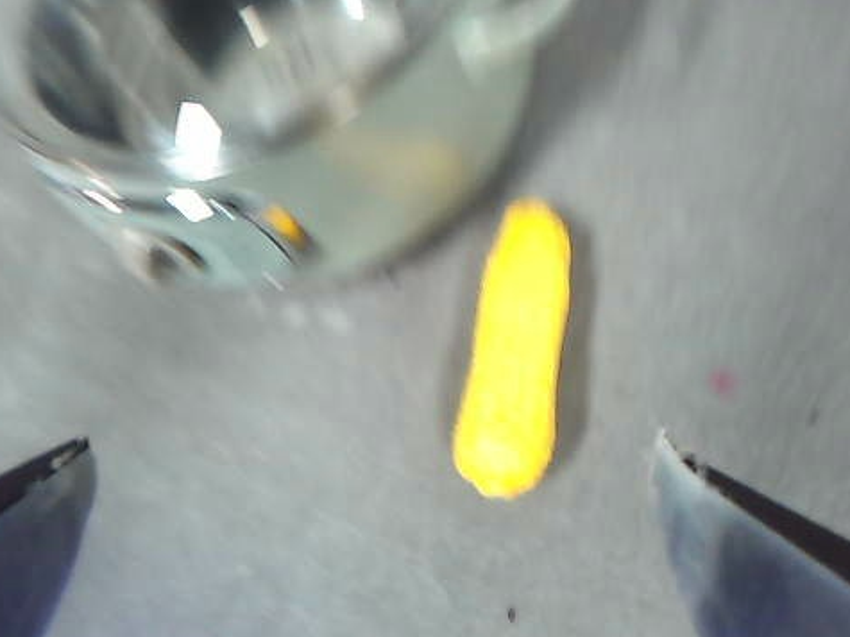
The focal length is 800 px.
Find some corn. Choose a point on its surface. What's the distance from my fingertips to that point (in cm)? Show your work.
Where the fingertips would meet: pixel (396, 498), depth ≈ 12.3 cm
Corn: pixel (518, 346), depth ≈ 35.5 cm
Forward = object depth - fingertip depth = 35.5 - 12.3 = 23.2 cm
Right of the fingertips ≈ 5.5 cm
Down from the fingertips ≈ -1.1 cm
Total distance = sqrt(forward^2 + right^2 + down^2) = sqrt(23.2^2 + 5.5^2 + (-1.1)^2) = 23.9 cm
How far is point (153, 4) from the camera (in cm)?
42.6
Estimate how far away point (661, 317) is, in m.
0.363
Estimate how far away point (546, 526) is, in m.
0.347
